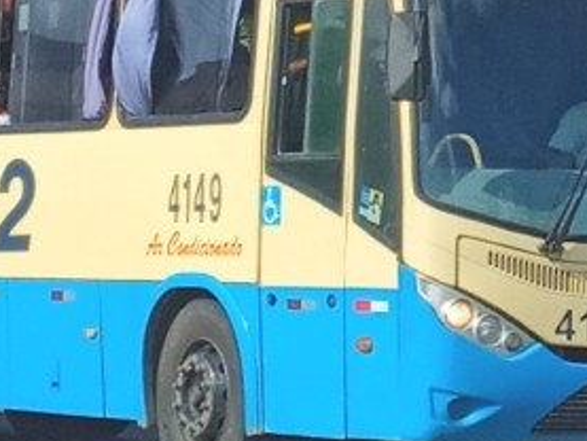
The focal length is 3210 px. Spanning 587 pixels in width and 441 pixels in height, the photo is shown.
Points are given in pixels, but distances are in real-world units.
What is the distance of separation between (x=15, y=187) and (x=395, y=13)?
13.6 ft

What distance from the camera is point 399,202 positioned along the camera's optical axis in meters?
15.5

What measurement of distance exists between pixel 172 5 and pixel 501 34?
248 centimetres

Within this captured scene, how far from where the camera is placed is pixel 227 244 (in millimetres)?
16851

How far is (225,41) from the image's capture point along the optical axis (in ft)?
55.6

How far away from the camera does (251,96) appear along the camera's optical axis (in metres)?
16.7

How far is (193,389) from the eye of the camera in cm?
1704

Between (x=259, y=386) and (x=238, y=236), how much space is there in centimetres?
83

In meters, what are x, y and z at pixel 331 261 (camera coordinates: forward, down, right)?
(16.02, 0.21, 0.19)

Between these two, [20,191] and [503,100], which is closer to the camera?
[503,100]

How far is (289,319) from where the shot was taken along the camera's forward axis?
53.5 feet

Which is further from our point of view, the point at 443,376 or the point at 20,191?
the point at 20,191

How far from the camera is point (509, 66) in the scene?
51.4 feet

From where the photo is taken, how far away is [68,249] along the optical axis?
18.4 m

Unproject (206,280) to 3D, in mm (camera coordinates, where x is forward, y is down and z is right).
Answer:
(17009, 320, -460)

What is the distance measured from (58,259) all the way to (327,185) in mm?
2888

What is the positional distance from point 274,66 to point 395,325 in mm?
1721

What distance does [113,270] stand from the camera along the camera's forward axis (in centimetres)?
1791

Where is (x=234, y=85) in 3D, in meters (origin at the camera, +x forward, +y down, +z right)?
(16.89, -0.71, -0.31)

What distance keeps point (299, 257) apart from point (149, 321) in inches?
60.5
